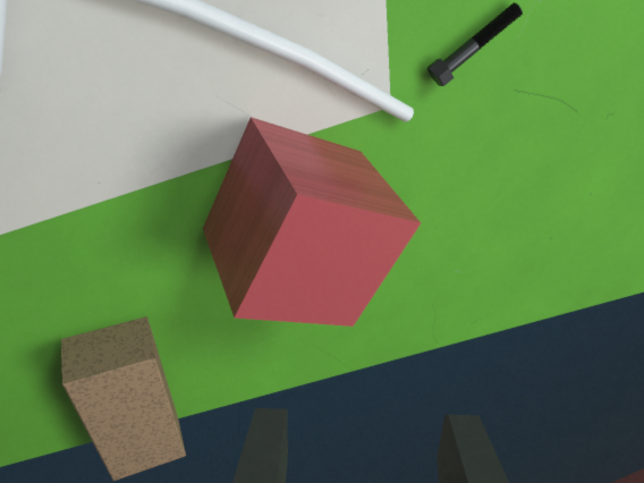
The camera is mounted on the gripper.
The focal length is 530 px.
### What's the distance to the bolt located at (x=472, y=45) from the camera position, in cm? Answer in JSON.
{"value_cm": 20.7}

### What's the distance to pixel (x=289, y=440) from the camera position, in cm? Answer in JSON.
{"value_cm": 221.8}

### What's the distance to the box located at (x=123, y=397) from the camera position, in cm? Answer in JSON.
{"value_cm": 22.9}

